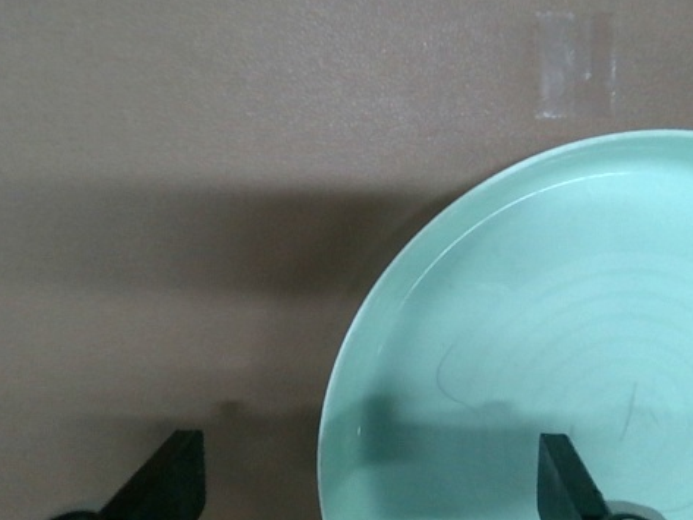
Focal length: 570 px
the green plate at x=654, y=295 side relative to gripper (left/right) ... right
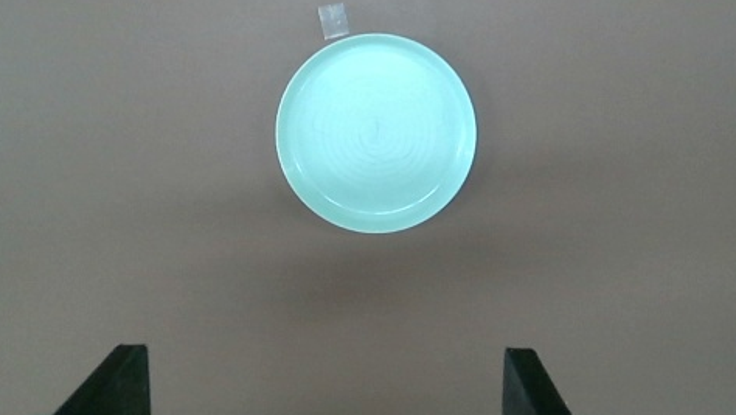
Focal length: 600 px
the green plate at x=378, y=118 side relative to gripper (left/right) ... right
